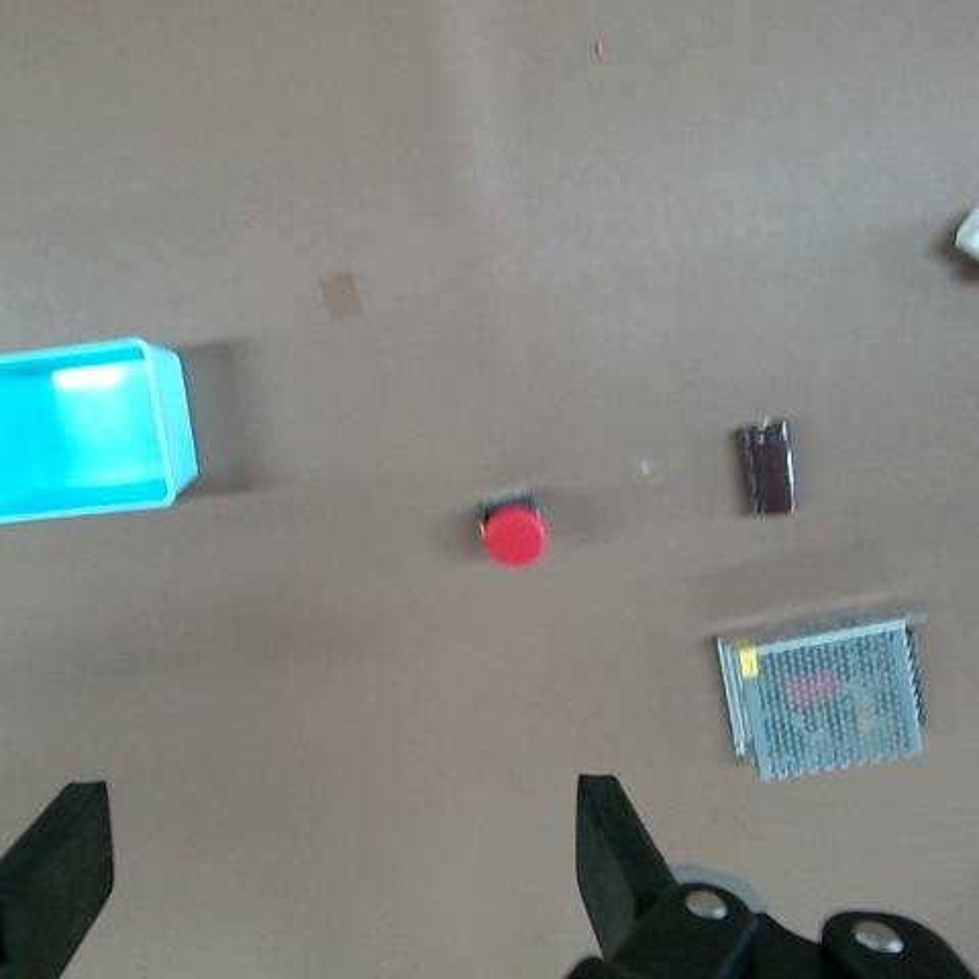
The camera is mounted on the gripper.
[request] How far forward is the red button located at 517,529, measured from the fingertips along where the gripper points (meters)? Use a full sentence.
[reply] Along where the gripper points, the separation between its tips and the red button located at 517,529 is 0.338 meters.
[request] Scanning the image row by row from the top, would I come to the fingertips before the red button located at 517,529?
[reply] No.
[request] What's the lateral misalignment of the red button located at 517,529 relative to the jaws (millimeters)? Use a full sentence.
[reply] Centering the tool tip on the red button located at 517,529 calls for a sideways translation of 85 millimeters to the right.
